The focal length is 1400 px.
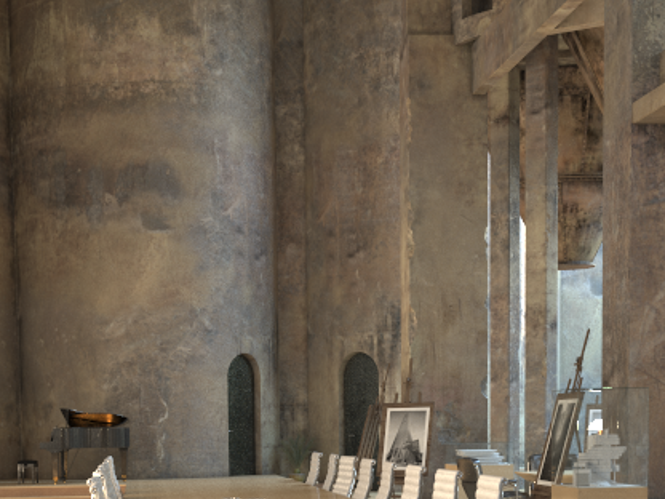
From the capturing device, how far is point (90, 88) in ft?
85.4

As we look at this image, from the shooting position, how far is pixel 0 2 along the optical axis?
27405mm

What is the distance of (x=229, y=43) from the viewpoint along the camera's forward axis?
88.0 feet

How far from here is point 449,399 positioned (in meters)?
19.5

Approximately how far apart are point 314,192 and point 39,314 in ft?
18.9

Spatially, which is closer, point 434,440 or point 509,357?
point 434,440

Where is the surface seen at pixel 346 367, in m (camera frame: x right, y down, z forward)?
(0.27, 2.21, 27.00)

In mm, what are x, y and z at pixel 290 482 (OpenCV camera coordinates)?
(-376, 2082, 12669)

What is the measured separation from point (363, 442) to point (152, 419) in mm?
6935

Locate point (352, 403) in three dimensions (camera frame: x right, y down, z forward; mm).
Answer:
(392, 2897, 26841)

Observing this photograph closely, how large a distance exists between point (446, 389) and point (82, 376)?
337 inches

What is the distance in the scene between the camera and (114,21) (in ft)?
85.7

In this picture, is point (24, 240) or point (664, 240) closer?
point (664, 240)

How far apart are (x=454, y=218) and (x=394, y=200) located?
6.84 metres

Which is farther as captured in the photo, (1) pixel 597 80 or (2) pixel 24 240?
(2) pixel 24 240

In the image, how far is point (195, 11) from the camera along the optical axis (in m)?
26.5

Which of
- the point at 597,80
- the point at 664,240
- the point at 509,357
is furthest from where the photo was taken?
the point at 509,357

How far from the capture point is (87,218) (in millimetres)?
25806

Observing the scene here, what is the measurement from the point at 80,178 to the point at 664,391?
1537 cm

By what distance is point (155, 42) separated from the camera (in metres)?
26.1

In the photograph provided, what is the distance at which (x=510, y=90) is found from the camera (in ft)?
69.4

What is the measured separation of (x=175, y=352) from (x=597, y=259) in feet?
29.1

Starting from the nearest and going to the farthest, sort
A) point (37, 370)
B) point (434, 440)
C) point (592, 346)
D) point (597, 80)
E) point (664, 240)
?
point (664, 240), point (597, 80), point (434, 440), point (37, 370), point (592, 346)
